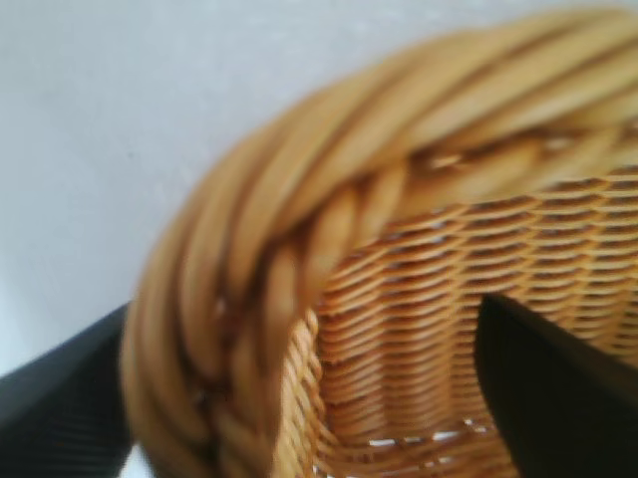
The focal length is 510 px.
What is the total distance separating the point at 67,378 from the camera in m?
0.081

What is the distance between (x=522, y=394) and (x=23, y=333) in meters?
0.152

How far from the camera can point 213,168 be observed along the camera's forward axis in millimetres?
159

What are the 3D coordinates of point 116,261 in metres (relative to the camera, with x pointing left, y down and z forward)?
(0.067, 0.011, 0.165)

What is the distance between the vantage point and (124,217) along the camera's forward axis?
0.523 feet

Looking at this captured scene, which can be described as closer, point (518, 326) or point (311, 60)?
point (518, 326)

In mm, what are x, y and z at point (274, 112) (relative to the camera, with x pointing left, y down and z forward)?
(15, -34, 156)

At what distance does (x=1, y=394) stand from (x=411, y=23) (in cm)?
13.6

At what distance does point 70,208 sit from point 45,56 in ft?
0.143

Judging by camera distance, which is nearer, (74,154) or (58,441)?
(58,441)

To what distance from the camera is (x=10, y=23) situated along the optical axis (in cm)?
13.0

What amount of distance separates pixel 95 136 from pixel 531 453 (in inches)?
5.27

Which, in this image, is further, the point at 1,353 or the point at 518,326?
the point at 1,353

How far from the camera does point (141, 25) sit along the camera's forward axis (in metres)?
0.137

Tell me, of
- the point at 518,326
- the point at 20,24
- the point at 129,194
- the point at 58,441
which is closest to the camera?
the point at 58,441

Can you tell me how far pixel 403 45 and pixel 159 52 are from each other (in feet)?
0.231

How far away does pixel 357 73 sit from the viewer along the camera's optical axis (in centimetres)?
15.6

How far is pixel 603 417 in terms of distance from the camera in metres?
0.074

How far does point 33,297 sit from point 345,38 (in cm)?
12.6

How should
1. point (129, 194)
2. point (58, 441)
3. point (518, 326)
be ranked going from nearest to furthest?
point (58, 441)
point (518, 326)
point (129, 194)

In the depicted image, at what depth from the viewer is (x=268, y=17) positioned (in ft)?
0.470

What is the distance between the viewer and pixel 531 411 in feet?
0.321

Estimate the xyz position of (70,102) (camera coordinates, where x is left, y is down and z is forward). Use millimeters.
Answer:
(69, -34, 141)
